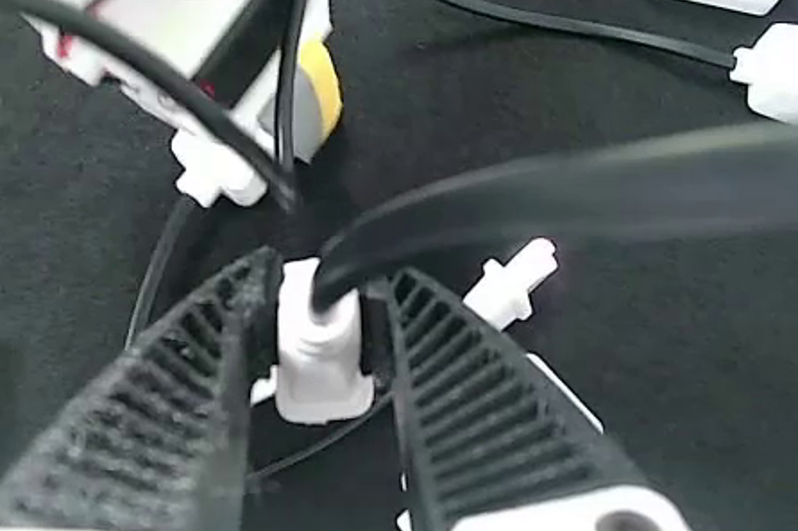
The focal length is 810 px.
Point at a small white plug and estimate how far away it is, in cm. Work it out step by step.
Pixel: (500, 295)
Opposite edges: (487, 263), (531, 290)
Span in the image = sqrt((531 - 487)**2 + (290 - 263)**2) = 52 px
Physical span ~ 1.4 cm
Distance = focal length * physical span / span in the image = 810 * 1.4 / 52 = 21.8 cm
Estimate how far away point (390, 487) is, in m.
0.219
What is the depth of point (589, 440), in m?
0.088
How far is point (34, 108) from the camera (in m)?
0.267
